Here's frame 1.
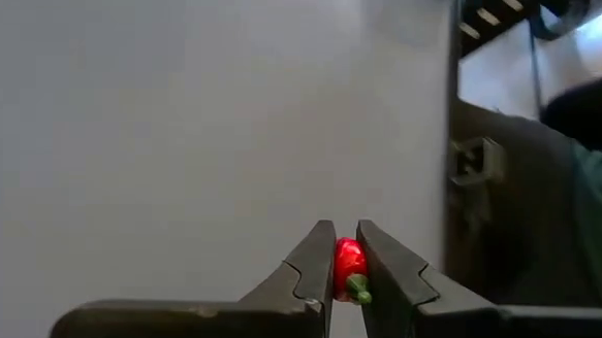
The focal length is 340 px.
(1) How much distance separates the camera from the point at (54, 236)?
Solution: Around 8.2 in.
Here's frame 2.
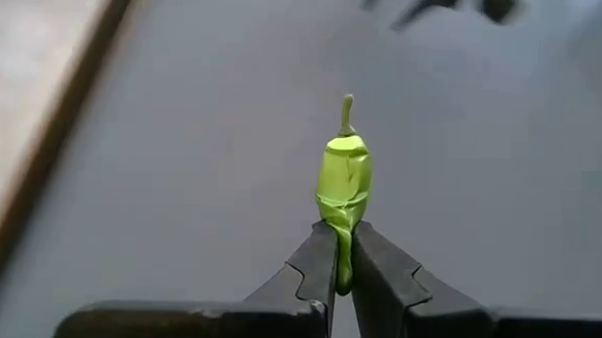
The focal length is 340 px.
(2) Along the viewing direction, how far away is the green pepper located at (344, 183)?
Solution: Around 4.0 in.
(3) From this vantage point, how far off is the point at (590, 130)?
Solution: Around 15.3 in.
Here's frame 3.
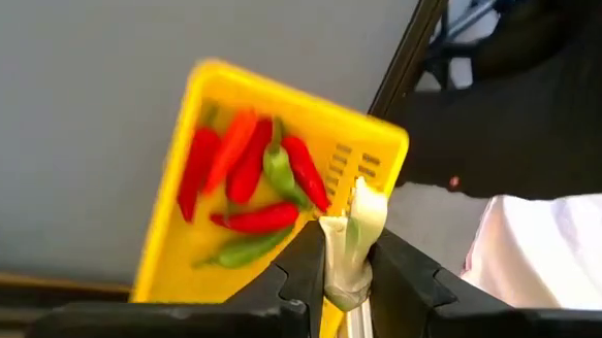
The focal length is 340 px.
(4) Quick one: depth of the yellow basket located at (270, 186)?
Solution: Around 7.5 in.
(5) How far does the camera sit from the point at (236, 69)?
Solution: Around 7.6 in.
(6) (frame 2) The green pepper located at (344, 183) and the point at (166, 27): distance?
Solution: Around 14.6 in.
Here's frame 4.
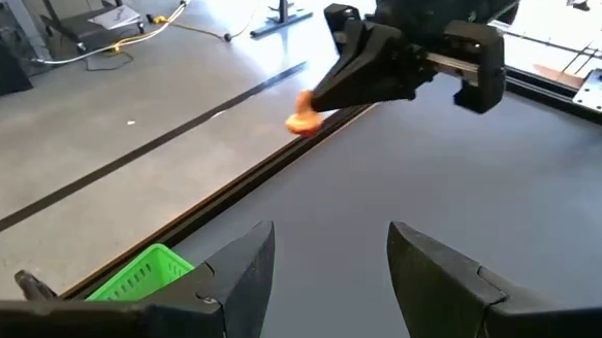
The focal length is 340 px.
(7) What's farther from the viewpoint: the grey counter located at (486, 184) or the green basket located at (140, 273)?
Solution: The grey counter.
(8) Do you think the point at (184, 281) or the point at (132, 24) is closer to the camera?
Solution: The point at (184, 281).
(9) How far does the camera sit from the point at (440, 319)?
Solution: Around 2.8 in.
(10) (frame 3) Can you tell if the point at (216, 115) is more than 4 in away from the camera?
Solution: Yes.
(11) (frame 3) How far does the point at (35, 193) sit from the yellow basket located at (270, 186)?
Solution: Around 4.8 in.
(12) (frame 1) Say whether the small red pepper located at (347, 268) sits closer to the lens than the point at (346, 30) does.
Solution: Yes.
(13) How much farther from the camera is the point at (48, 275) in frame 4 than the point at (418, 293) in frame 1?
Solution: 47.5 in.
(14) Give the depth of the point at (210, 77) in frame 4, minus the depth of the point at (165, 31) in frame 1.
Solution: 82.8 in.
